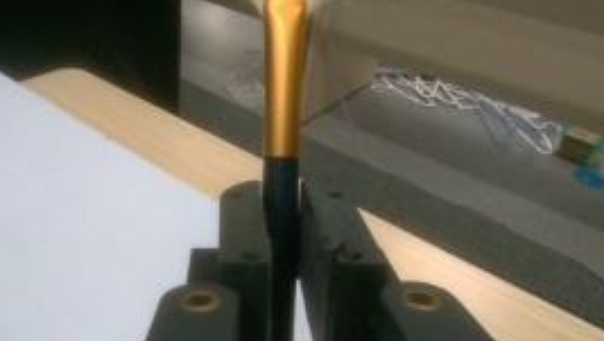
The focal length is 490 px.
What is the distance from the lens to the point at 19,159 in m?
0.379

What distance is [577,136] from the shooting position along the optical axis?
192.7 cm

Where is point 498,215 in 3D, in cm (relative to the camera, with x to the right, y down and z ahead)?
(58.9, 14.0, 158.0)

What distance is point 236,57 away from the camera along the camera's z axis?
2.282m

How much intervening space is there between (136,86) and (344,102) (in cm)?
93.3

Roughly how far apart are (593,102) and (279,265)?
4.867 feet

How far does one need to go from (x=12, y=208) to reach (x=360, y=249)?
0.337 m

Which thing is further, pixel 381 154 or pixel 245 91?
pixel 245 91

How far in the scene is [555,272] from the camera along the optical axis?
140.7cm

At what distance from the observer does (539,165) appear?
1.862m

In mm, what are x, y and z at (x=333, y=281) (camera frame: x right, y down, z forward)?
(4, 16, 73)

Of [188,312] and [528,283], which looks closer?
[188,312]

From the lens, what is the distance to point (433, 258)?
0.391 metres

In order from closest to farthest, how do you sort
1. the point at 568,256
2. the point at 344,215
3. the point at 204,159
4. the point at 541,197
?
the point at 344,215 < the point at 204,159 < the point at 568,256 < the point at 541,197

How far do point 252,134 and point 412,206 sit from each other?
0.608m

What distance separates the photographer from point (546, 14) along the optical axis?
1.318m

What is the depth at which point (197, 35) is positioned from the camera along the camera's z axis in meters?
2.462

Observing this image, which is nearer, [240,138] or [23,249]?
[23,249]

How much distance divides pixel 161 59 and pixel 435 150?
3.356 feet

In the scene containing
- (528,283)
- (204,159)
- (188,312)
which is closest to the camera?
(188,312)

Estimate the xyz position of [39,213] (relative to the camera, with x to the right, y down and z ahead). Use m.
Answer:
(-0.190, 0.031, 0.333)

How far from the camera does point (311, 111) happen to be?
1850 millimetres

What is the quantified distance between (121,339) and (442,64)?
4.558 feet
